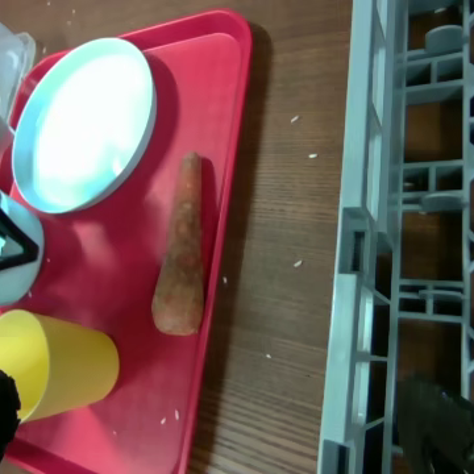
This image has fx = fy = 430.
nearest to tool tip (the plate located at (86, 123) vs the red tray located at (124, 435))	The red tray
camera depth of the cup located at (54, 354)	275 millimetres
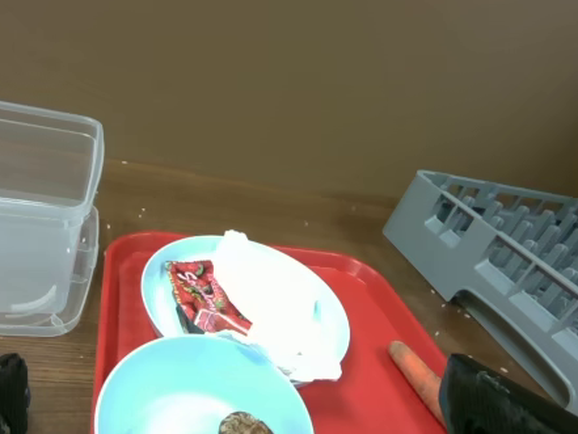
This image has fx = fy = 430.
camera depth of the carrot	344 millimetres
